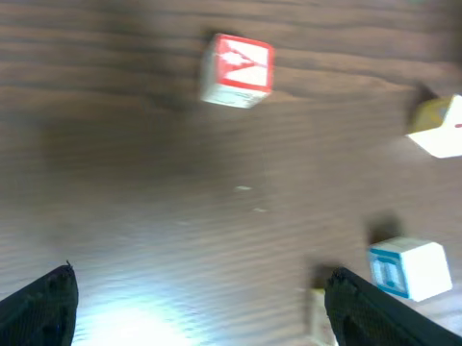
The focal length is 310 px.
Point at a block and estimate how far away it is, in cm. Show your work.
Pixel: (410, 274)
Opposite edges: (403, 238), (416, 301)
Size in the image = sqrt((416 - 403)**2 + (301 - 238)**2) = 64 px
True size ~ 4.2 cm
Distance = focal length * true size / size in the image = 310 * 4.2 / 64 = 20.3 cm
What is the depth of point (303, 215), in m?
0.21
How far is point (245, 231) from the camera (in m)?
0.20
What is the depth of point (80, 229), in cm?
17.1
